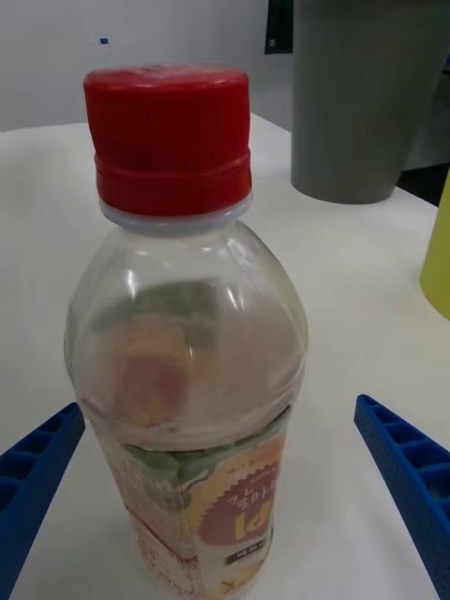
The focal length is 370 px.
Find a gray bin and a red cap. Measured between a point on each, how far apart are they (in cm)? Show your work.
Gray bin: pixel (361, 90), depth ≈ 42.4 cm
Red cap: pixel (166, 141), depth ≈ 5.9 cm
Gap in the image plane ≈ 28.0 cm
Depth gap = 42.4 − 5.9 = 36.5 cm
Straight-line distance = √(gap in the image plane² + depth gap²) = √(28.0² + 36.5²) = 46.0 cm
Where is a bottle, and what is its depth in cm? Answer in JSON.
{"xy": [189, 359], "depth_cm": 7.8}
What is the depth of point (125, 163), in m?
0.063
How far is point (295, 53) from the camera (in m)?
0.470
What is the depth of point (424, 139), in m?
2.536
